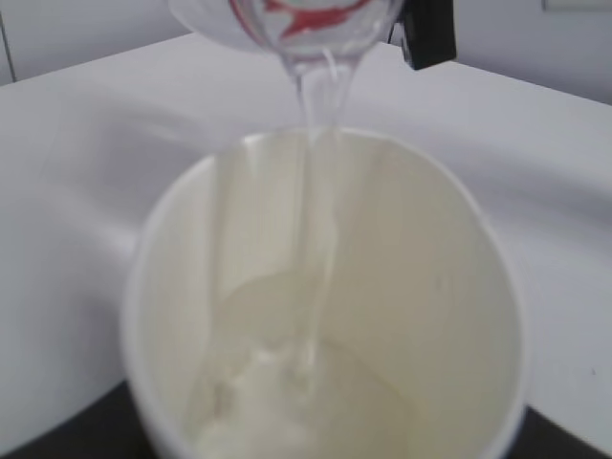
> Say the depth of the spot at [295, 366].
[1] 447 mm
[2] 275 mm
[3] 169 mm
3
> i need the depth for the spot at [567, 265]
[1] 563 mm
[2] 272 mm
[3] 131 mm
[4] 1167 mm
2
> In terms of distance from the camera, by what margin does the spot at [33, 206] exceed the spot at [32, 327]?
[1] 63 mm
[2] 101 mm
1
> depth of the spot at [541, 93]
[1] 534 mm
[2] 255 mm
1
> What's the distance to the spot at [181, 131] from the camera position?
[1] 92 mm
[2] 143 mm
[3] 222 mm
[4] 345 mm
4
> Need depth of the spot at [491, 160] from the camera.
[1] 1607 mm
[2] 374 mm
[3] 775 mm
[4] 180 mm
2
